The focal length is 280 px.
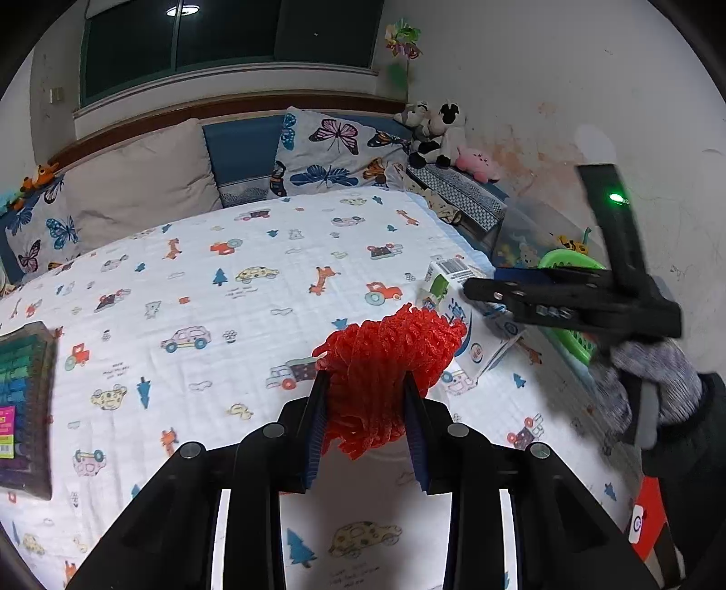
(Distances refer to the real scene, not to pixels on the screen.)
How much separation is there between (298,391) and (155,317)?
183mm

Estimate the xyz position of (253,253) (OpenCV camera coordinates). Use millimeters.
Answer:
(-139, -72, 336)

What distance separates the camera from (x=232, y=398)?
0.205 metres

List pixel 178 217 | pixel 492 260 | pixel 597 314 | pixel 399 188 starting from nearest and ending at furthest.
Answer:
pixel 597 314 → pixel 178 217 → pixel 492 260 → pixel 399 188

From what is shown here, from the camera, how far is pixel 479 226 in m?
1.000

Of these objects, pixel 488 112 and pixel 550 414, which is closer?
pixel 550 414

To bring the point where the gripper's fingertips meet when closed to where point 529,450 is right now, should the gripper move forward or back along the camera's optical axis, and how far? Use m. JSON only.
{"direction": "back", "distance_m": 0.070}

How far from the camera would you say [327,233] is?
1.272ft

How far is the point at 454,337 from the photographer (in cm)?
14.4

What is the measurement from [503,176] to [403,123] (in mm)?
552

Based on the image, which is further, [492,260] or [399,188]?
[399,188]

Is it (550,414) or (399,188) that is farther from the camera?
(399,188)

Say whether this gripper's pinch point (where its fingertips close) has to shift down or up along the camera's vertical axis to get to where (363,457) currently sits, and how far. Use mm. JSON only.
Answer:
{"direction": "down", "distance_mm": 78}

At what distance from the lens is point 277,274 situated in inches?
12.39

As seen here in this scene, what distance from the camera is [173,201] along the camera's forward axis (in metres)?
0.740

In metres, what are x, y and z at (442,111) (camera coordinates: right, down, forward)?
(0.374, -0.919, 1.023)

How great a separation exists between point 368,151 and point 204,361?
3.597ft

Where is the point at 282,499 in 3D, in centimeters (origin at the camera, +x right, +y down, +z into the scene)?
(-5.6, 13.5, 15.9)

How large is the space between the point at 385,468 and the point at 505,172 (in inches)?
50.70

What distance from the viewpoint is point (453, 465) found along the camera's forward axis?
0.064 meters

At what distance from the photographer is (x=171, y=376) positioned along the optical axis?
0.205 meters

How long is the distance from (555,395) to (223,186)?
119.7 cm

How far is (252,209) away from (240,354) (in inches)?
10.98

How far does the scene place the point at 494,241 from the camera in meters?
0.959

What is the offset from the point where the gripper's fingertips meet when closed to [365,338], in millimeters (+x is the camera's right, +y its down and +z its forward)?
(2, -21, -1)

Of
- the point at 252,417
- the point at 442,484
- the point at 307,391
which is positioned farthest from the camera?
the point at 307,391

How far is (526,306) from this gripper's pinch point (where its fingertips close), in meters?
0.111
